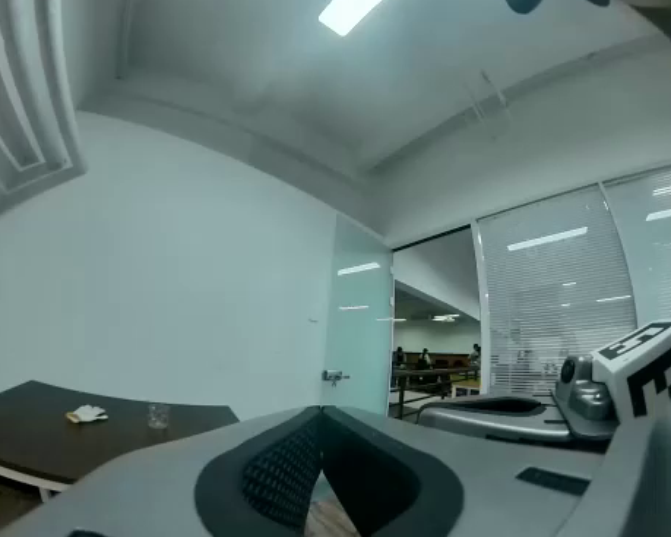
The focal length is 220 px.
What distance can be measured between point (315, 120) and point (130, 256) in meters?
2.535

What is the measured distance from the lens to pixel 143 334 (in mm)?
1015

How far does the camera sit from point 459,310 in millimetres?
4588

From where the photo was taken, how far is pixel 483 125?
2.256 meters

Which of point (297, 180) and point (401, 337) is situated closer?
point (297, 180)

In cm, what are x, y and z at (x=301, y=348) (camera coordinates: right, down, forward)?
(-27.2, 65.1, 170.5)

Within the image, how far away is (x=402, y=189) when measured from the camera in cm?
298.4

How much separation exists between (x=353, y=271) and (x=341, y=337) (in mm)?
671

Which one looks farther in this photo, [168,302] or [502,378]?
[502,378]

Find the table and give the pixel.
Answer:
(70, 432)

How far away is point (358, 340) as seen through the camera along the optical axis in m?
2.034

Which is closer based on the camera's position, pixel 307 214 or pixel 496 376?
pixel 496 376

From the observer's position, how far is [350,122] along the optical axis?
8.680 feet

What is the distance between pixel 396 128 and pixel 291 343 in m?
2.831

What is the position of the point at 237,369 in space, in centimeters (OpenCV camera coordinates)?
(-67.2, 68.1, 133.2)

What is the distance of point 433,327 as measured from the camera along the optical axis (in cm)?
474.2

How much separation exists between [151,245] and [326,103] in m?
2.408

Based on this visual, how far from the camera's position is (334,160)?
285.5cm
